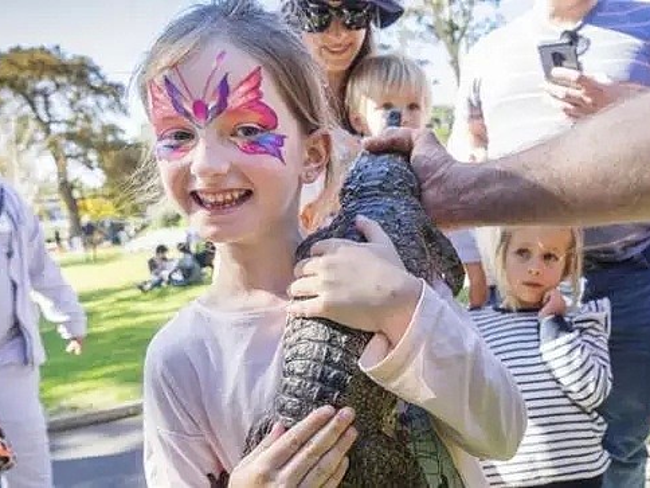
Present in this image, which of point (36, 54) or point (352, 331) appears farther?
point (36, 54)

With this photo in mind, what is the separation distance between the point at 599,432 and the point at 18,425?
2509 mm

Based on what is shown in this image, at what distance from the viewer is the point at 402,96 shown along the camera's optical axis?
2.95 m

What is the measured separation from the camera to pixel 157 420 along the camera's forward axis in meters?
1.48

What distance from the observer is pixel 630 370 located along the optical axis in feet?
9.16

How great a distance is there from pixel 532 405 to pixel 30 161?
241 inches

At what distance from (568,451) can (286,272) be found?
1360 mm

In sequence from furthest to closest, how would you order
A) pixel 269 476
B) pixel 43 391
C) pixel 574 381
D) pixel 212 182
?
1. pixel 43 391
2. pixel 574 381
3. pixel 212 182
4. pixel 269 476

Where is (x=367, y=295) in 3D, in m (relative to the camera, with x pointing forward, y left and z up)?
(1.28, -0.05, -0.06)

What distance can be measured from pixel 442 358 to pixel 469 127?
1929mm

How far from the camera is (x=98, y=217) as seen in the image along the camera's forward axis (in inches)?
404

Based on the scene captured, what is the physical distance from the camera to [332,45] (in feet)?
9.68

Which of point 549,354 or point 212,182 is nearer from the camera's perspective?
point 212,182

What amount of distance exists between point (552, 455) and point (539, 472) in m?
0.06

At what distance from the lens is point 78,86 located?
10107mm

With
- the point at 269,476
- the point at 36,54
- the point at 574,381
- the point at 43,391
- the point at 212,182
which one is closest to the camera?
the point at 269,476

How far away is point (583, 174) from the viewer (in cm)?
145

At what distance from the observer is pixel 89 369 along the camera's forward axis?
318 inches

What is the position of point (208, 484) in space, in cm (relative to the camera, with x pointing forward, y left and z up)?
(147, 17, -34)

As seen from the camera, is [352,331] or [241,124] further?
[241,124]

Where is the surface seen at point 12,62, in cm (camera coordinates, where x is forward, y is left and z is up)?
(1035, 312, 182)

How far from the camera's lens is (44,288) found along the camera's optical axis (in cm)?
471

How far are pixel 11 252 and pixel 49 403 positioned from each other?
3097 mm
